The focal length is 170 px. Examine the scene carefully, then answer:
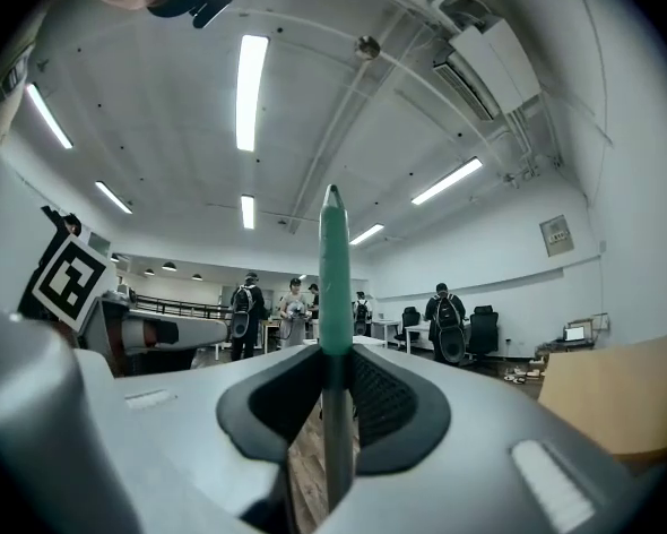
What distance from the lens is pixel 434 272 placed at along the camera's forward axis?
3573 millimetres

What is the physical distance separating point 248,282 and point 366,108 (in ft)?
10.785

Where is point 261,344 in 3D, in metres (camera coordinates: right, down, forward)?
(-1.916, 2.078, 4.201)

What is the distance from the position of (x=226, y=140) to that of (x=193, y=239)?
2883 millimetres

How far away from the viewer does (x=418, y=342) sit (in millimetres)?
3789

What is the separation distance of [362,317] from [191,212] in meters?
5.344

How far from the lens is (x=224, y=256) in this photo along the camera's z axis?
404.7 centimetres

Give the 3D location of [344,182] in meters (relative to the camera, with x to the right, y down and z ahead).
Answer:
(0.197, -1.572, 2.984)

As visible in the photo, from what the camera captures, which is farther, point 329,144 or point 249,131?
point 329,144

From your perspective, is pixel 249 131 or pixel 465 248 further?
pixel 465 248

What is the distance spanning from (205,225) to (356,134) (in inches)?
169.06

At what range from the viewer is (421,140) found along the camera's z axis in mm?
1945

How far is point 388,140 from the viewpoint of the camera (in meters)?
2.049

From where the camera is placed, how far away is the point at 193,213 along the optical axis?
3803mm

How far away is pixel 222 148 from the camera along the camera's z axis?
222.0 centimetres

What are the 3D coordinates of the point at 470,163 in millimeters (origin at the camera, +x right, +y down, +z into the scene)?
(1682, -1256, 1547)

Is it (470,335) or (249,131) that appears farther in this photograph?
(470,335)

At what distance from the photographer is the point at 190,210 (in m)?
3.762

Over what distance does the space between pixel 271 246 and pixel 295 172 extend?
2320mm

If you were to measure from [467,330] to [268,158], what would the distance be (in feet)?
15.232

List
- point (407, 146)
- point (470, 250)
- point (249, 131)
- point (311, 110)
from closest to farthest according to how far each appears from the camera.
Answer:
point (249, 131) → point (311, 110) → point (407, 146) → point (470, 250)

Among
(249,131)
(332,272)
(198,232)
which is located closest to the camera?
(332,272)

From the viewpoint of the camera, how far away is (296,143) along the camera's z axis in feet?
7.317
